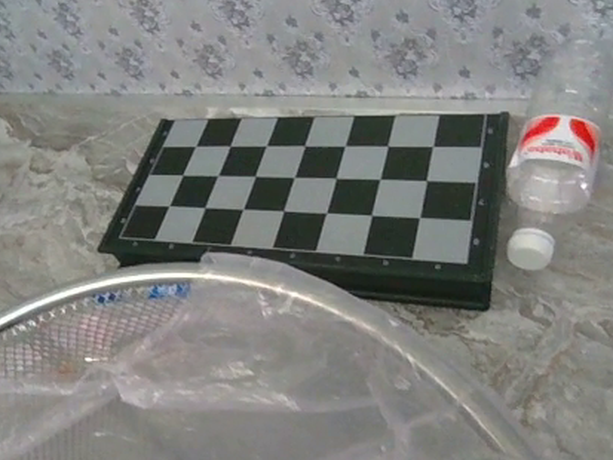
width of the white cap? -> 3.1cm
Can the hand, opened 4cm, get around the bottle at [551, 171]? (Y/N) -> N
If I'm looking through this camera, how far away is the white cap? -> 42.8cm
